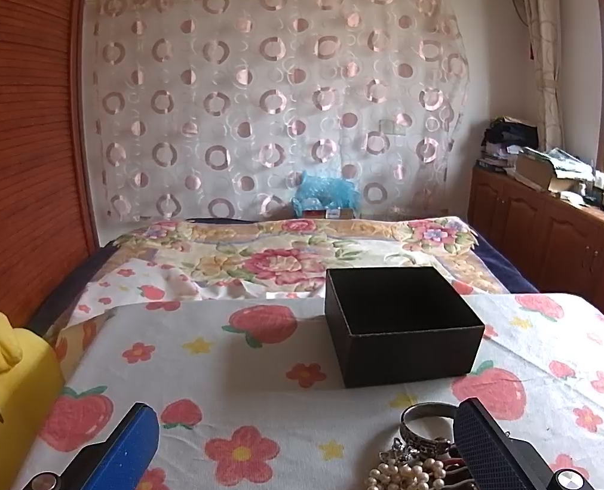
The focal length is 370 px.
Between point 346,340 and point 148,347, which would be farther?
point 148,347

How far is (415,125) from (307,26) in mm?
865

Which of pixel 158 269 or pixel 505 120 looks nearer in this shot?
pixel 158 269

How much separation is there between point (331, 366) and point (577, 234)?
155.5 centimetres

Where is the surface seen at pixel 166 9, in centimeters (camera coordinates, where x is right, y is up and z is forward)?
(-77.6, 141.0, 172.8)

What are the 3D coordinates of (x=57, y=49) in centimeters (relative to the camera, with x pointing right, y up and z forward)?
(-77.9, 67.3, 87.6)

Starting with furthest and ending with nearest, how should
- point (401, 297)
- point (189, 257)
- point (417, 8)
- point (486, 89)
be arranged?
point (486, 89), point (417, 8), point (189, 257), point (401, 297)

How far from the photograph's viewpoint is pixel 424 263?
1242 millimetres

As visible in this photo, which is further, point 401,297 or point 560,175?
point 560,175

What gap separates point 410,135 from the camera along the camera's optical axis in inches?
82.42

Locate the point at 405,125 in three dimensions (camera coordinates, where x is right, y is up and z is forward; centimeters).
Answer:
(61.2, 73.5, 207.1)

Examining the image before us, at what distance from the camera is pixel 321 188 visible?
2.166 m

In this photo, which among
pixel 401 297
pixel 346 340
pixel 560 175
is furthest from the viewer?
pixel 560 175

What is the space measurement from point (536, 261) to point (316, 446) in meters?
1.802

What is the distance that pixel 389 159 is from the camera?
7.060ft

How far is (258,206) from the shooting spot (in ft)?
7.225

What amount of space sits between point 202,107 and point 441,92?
140.0cm

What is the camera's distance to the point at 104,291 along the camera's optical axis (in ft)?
2.839

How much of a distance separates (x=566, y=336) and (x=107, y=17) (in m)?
2.503

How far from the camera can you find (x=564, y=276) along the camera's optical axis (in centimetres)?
137.9

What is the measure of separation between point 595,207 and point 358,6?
65.40 inches

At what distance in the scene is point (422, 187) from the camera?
2.176 metres

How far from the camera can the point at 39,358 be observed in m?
0.474
